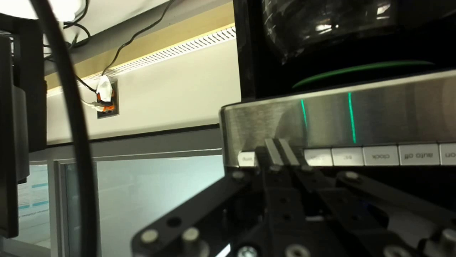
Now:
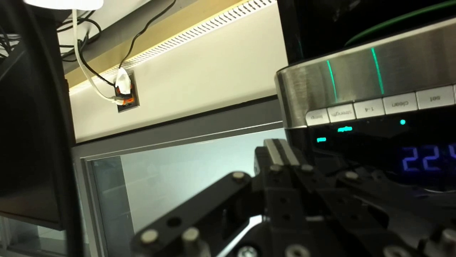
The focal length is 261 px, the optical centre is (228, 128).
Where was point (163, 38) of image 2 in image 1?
[148, 51]
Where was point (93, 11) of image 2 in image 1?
[82, 17]
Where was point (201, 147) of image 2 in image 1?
[176, 162]
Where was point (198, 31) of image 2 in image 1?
[183, 49]
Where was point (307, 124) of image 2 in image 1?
[239, 164]
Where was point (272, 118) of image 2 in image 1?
hidden
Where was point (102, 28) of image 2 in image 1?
[91, 34]
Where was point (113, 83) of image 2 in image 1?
[94, 89]
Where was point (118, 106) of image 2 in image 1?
[98, 112]
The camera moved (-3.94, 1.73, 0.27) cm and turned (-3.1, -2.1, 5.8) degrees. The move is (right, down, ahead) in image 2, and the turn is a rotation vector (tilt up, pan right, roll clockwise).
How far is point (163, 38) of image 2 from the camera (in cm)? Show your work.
Match in image 1: (148, 51)
Lens distortion: small
Without the rotation = (148, 51) rotated by (3.1, 2.1, -5.8) degrees = (149, 44)
Disparity in x = 149 - 163 = -14 px
Pixels from centre = 149 - 228 = -79 px
Depth = (focal length * move right - pixels from centre * move ahead) / disparity = (261 * (-3.94) - (-79) * 0.27) / (-14) = (-1028.34 - (-21.33)) / (-14) = -1007.01 / (-14) = 71.9 cm
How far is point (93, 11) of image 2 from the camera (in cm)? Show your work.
Match in image 1: (82, 17)
Lens distortion: small
Without the rotation = (82, 17) rotated by (3.1, 2.1, -5.8) degrees = (80, 18)
Disparity in x = 80 - 93 = -13 px
Pixels from centre = 80 - 228 = -148 px
Depth = (focal length * move right - pixels from centre * move ahead) / disparity = (261 * (-3.94) - (-148) * 0.27) / (-13) = (-1028.34 - (-39.96)) / (-13) = -988.38 / (-13) = 76.0 cm
